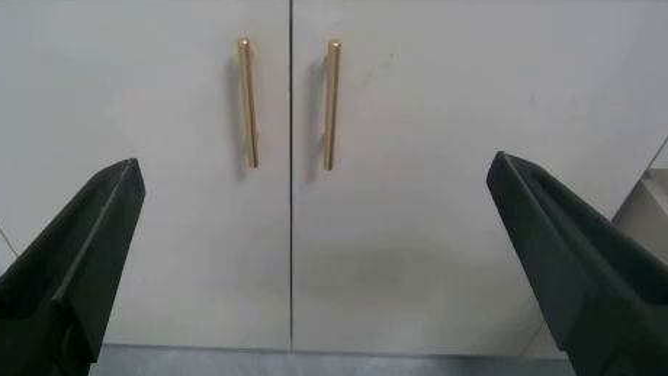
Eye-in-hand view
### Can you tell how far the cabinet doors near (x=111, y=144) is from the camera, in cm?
Approximately 47.1 cm.

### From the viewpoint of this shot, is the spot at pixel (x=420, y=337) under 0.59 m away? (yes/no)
no

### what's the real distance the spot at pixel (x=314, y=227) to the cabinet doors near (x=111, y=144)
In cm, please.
Estimated: 25.1 cm.

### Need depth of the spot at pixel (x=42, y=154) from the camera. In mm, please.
That's 474 mm.

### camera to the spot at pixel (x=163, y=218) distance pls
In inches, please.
21.7 in.

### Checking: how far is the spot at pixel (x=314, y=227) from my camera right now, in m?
Roughly 0.582 m from the viewpoint.

